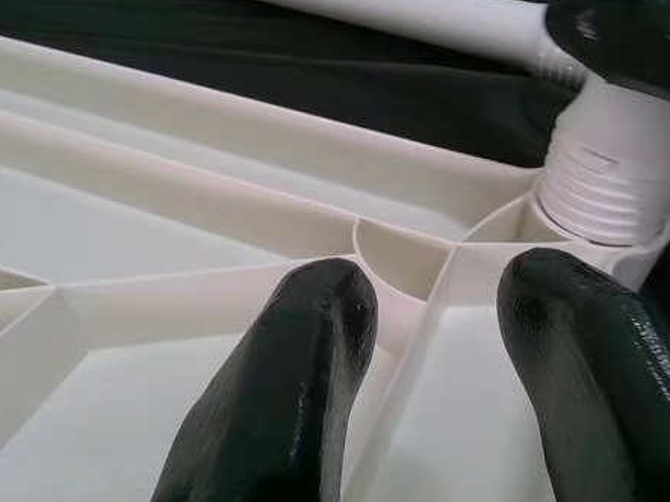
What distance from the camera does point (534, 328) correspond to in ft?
0.274

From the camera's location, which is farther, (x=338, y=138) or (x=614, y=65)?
(x=338, y=138)

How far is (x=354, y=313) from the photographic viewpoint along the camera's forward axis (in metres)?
0.085

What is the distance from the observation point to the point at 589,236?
0.657 ft

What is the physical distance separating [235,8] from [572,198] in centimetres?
33.2

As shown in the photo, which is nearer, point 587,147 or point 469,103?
point 587,147

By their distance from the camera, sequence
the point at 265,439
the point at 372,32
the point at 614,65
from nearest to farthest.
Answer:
the point at 265,439 → the point at 614,65 → the point at 372,32

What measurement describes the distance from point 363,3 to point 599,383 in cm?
35.0

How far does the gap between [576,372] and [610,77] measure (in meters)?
0.116

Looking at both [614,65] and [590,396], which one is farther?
[614,65]

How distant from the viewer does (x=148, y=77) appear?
289mm

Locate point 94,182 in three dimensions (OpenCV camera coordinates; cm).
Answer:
(-9.7, -2.8, 25.3)

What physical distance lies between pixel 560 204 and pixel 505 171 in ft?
0.121

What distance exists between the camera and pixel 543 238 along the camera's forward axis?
209mm

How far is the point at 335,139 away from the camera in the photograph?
25.8cm

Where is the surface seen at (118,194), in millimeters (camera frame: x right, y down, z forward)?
(-86, -23, 250)

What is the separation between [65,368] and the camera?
18.6cm

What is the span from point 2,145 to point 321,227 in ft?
0.496

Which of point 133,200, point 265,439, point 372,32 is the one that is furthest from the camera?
point 372,32

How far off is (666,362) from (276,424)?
41mm

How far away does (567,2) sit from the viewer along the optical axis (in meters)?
0.152

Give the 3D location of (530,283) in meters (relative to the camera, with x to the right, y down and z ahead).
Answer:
(0.028, 0.005, 0.087)

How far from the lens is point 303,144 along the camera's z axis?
0.265 m
